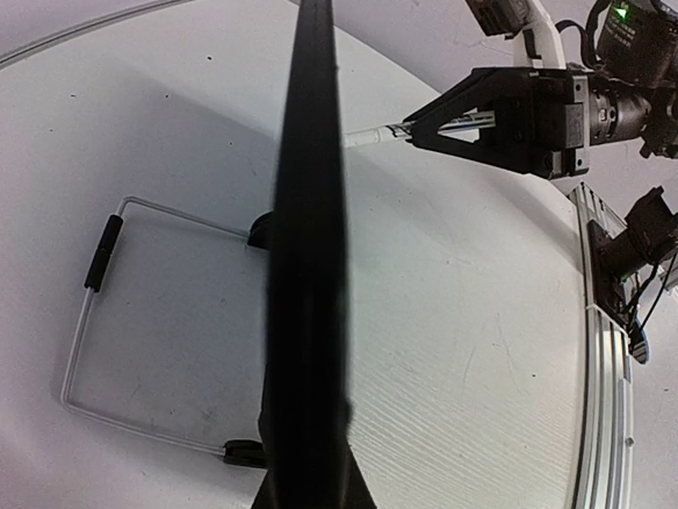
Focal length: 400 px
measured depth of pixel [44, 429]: 16.0 cm.
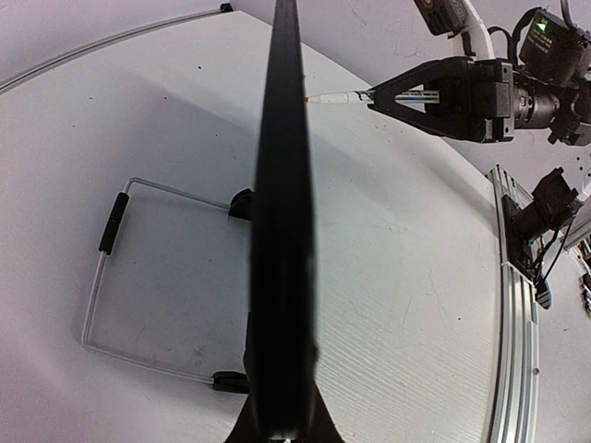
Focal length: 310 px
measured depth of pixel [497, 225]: 50.0 cm.
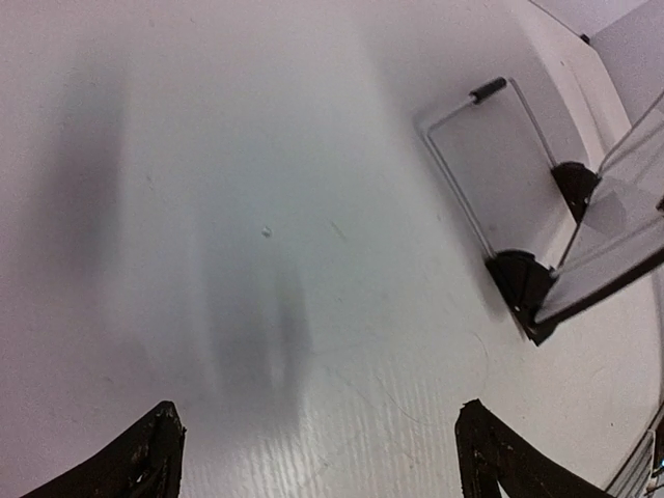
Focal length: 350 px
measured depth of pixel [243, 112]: 17.7 cm.
